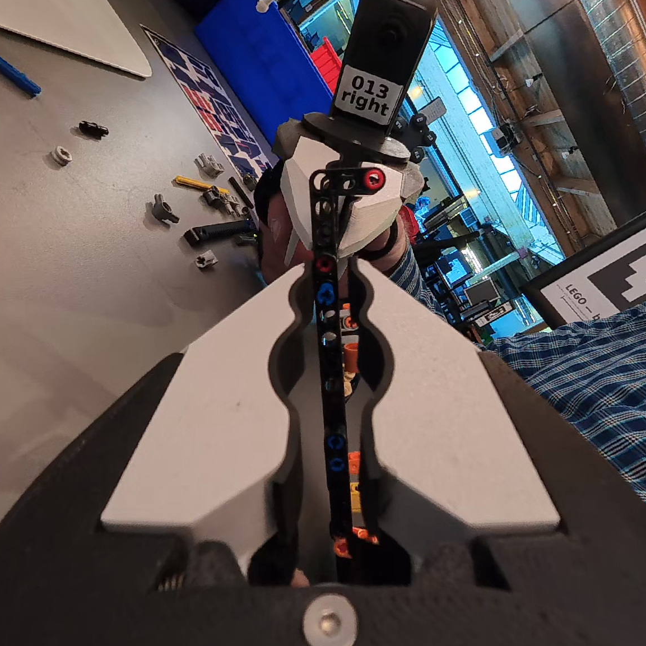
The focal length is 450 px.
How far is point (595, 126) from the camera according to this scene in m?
3.835

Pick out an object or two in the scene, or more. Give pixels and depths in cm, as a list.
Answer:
- lego assembly (334, 356): 13.8 cm

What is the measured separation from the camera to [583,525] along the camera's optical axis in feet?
0.205

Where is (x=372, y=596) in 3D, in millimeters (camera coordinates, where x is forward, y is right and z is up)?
(52, 6, -31)

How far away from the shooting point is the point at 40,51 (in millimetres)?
233

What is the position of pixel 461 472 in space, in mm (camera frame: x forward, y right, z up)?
(70, 22, -23)

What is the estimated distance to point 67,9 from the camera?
277 mm

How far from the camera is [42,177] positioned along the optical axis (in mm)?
185

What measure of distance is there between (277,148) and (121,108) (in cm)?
11.2

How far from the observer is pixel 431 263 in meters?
4.803

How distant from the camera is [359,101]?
0.957 ft

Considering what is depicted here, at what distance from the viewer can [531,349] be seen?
0.434m
